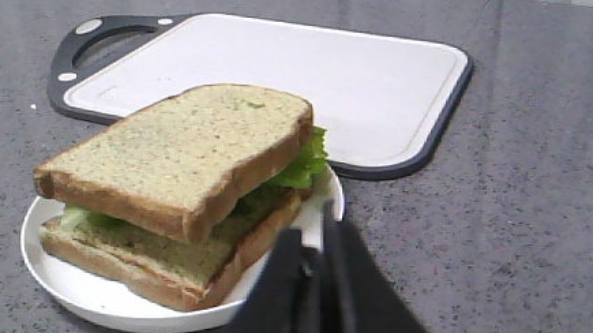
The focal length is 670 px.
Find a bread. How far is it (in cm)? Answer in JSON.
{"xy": [168, 169], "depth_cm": 34.7}
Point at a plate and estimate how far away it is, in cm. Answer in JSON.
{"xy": [98, 299], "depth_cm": 35.0}
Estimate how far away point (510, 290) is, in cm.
35.6
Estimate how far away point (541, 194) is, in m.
0.43
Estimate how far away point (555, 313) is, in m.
0.34
